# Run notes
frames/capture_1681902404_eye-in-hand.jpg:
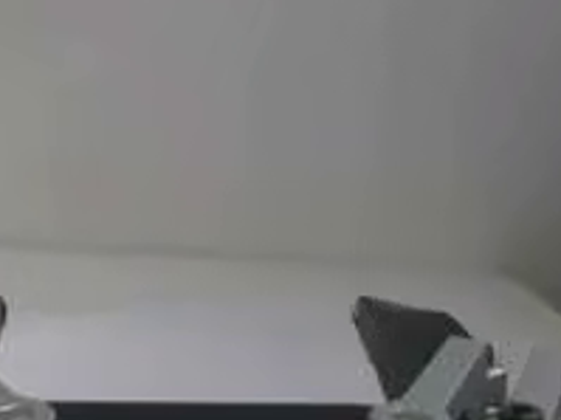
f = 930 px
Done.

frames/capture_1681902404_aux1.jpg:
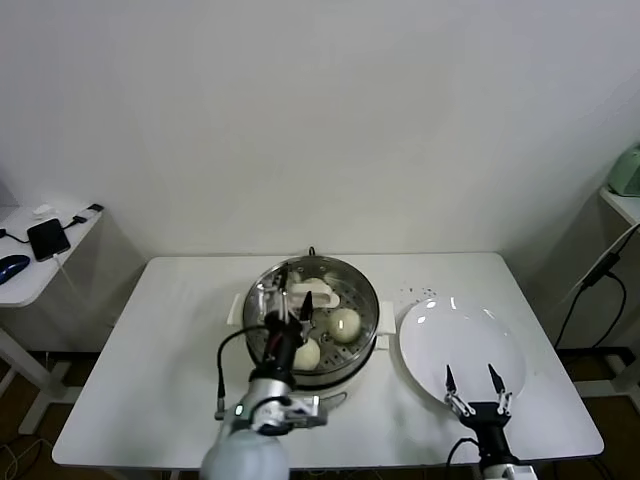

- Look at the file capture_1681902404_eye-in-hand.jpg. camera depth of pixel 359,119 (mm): 691
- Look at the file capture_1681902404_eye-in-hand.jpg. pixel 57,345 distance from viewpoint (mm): 457
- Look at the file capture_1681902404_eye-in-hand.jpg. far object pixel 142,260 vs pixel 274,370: pixel 142,260
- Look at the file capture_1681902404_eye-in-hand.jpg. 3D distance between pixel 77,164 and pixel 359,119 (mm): 209
